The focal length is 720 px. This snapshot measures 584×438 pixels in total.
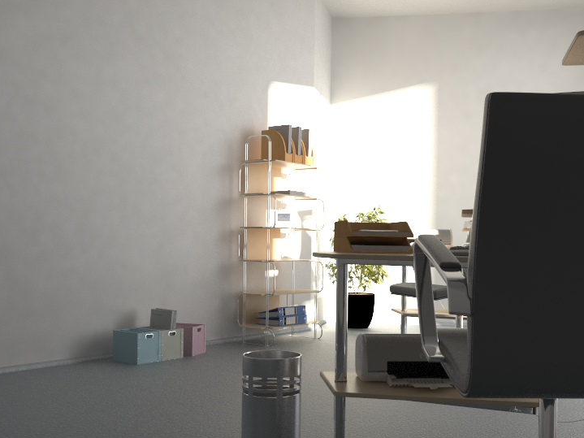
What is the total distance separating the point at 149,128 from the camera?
499 cm

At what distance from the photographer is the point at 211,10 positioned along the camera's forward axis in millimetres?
5452

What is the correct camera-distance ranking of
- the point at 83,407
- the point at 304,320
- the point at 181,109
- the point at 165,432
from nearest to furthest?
the point at 165,432, the point at 83,407, the point at 181,109, the point at 304,320

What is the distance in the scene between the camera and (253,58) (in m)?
5.80

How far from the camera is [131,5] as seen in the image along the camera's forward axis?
16.1 ft

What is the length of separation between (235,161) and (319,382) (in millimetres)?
2246

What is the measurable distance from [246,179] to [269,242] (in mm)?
534

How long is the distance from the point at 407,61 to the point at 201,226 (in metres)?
2.89

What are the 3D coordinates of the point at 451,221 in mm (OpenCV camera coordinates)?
(1526, 23, 6840)

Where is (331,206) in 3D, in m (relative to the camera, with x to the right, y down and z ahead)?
(0.39, -0.12, 7.12)

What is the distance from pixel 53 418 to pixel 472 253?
231 centimetres

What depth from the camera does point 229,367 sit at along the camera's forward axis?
14.4 ft

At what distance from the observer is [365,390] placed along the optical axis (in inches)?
92.3

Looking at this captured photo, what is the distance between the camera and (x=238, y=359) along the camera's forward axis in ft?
15.4

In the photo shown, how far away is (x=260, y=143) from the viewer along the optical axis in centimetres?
584

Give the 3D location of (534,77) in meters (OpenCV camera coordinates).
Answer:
(2.28, -1.33, 6.71)

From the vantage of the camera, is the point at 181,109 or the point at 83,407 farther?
the point at 181,109

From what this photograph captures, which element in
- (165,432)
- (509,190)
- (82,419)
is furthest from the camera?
(82,419)

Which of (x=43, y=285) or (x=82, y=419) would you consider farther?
(x=43, y=285)

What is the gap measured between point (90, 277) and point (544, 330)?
12.1ft

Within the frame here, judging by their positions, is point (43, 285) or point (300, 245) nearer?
point (43, 285)

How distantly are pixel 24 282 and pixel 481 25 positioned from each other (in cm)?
477

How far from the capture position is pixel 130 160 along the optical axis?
4872 millimetres
